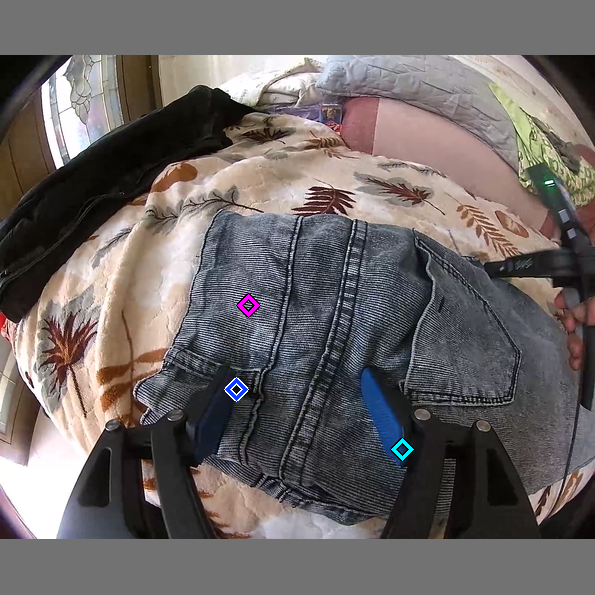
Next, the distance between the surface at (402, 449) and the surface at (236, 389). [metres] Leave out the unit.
0.073
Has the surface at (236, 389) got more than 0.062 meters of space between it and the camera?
yes
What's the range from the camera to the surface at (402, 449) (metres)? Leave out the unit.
0.056
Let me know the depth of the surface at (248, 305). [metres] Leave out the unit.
0.116
